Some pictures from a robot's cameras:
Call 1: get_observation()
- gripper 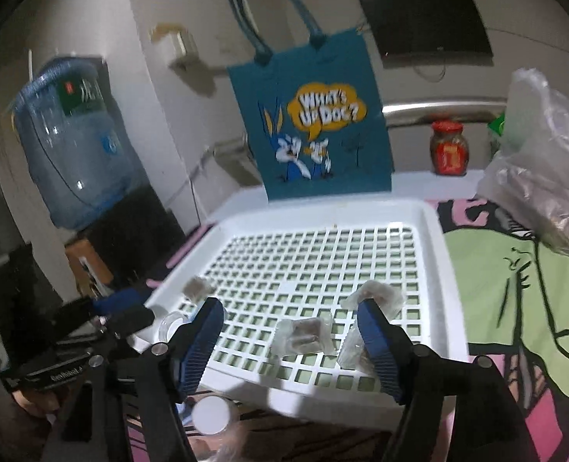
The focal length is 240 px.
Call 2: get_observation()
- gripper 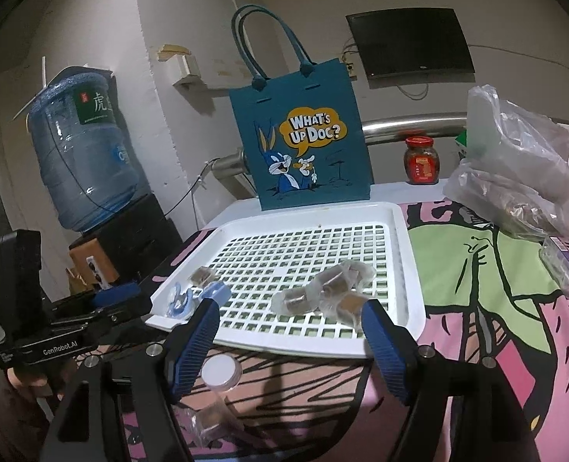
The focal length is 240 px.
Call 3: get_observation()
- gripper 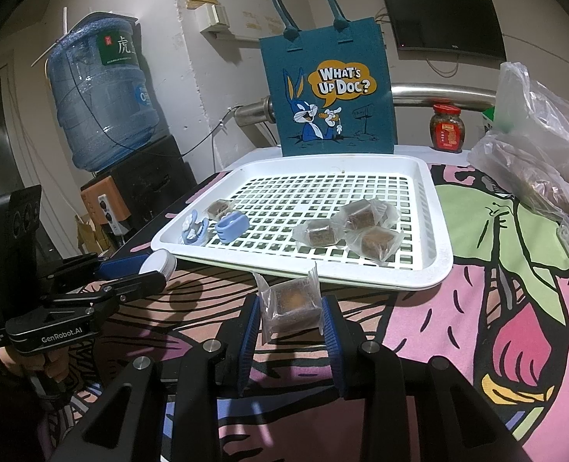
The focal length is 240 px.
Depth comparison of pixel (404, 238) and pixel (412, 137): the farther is pixel (412, 137).
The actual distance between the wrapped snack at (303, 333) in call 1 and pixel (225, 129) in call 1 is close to 629 millimeters.
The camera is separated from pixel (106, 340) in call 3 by 185 millimeters.
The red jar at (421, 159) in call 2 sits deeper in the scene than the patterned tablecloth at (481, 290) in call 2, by 248 millimeters.
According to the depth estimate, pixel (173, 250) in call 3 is 231 millimeters from the camera.
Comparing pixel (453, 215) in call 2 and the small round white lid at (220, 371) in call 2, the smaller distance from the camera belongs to the small round white lid at (220, 371) in call 2.
